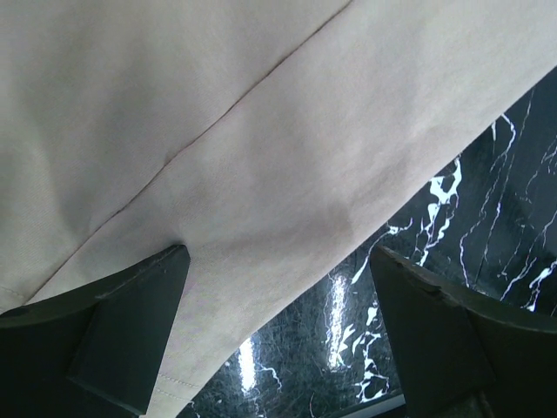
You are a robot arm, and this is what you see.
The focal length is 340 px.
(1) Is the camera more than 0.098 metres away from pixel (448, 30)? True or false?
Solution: True.
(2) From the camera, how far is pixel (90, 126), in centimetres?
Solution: ~12.4 centimetres.
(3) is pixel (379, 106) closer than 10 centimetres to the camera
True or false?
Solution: False.
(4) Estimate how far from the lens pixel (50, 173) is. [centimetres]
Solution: ~12.8 centimetres.
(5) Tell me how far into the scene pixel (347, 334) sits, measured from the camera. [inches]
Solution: ~8.5 inches.
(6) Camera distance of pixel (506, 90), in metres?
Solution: ~0.175 metres.
